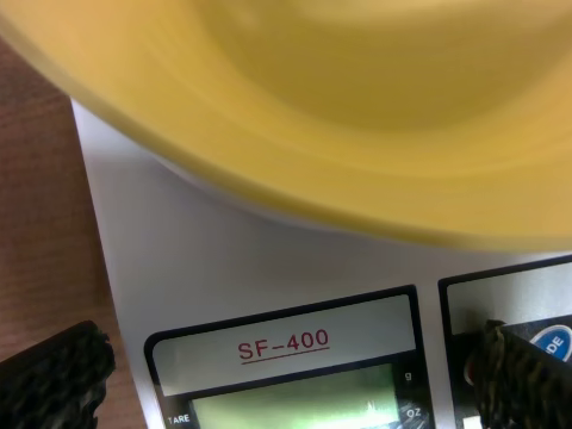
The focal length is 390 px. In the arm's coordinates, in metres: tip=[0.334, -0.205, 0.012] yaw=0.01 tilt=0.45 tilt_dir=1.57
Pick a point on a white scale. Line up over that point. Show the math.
White scale: at (210, 263)
Spot straight below the gripper: (291, 351)
Error right in the picture ≈ -0.020 m
Error up in the picture ≈ 0.022 m
Picture right, in the arm's axes = (cos(yaw), sin(yaw)) = (cos(0.01), sin(0.01)) = (1.000, 0.010)
Picture up, in the arm's axes = (-sin(yaw), cos(yaw)) = (-0.010, 1.000)
Move = error right · picture right + error up · picture up = -0.020 · (1.000, 0.010) + 0.022 · (-0.010, 1.000) = (-0.020, 0.022) m
Target = tip + move = (0.334, -0.205) + (-0.020, 0.022) = (0.314, -0.183) m
Distance to move = √((-0.020)² + 0.022²) = 0.030 m
Lined up to begin with (within 0.02 m)? 0.030 ≥ 0.02, so no
